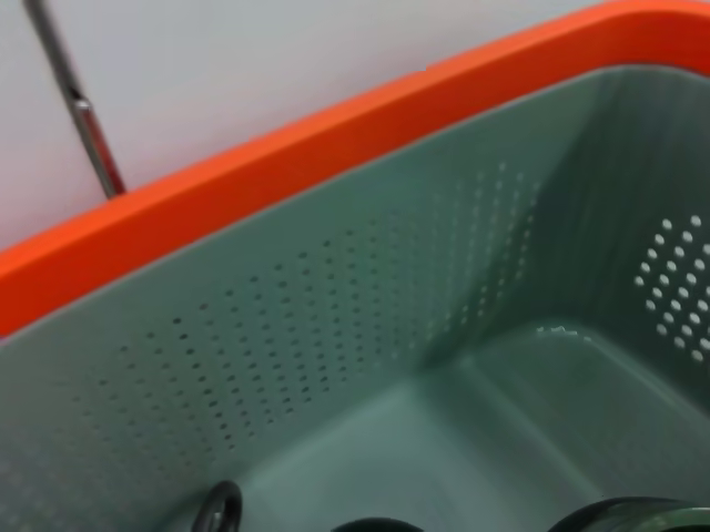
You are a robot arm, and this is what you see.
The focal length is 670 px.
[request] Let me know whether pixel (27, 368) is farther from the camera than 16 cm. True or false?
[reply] True.
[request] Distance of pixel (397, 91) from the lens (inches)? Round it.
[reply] 9 in.
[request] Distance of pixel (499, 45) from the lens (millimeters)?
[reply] 237 mm.
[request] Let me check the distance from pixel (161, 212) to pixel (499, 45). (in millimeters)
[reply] 129 mm.
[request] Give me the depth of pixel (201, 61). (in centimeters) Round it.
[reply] 20 cm.
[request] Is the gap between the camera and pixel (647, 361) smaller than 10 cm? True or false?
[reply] False.
